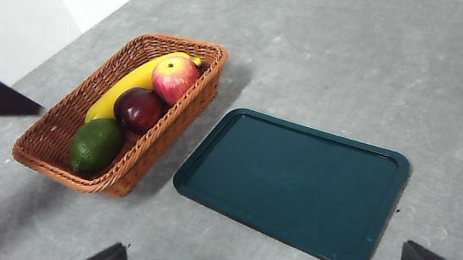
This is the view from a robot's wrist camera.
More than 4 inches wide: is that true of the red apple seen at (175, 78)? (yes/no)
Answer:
no
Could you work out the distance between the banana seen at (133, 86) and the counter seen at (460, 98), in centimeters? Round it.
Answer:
47 centimeters
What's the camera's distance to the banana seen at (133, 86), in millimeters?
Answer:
578 millimeters
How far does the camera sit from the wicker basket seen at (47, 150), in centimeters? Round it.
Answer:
55 centimeters
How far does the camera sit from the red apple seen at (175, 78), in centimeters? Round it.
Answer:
54 centimeters
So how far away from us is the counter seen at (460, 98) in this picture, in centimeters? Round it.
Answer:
51 centimeters
